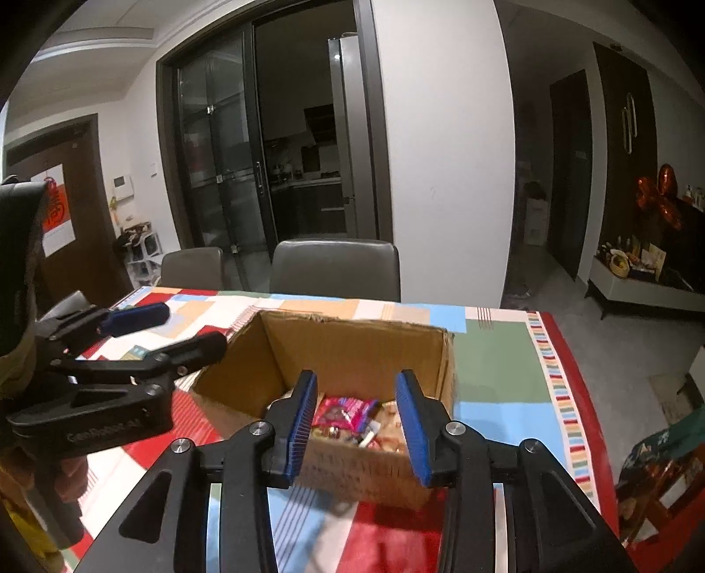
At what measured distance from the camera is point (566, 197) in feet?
6.911

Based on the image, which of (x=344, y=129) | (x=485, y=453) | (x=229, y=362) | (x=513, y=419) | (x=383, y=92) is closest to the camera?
(x=485, y=453)

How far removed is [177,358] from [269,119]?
4.020 metres

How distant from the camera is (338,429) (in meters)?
0.321

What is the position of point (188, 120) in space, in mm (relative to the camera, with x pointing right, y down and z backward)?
(-1170, -1280, -1302)

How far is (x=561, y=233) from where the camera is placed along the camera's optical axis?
233.8 cm

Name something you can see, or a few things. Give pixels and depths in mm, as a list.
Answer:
- box (348,348): 317 mm
- pink packet (348,412): 328 mm

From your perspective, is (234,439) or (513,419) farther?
(513,419)

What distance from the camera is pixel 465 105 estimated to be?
889 mm

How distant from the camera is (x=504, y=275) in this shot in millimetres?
1258

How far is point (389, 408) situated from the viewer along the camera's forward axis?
0.344 m

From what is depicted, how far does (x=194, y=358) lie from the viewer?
12.0 cm

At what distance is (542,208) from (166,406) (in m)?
3.570

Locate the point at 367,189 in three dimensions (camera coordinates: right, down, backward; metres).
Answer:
(0.057, -0.609, -1.358)

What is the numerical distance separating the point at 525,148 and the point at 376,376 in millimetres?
3617

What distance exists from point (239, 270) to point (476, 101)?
1794mm

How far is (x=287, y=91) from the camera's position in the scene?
2709 millimetres
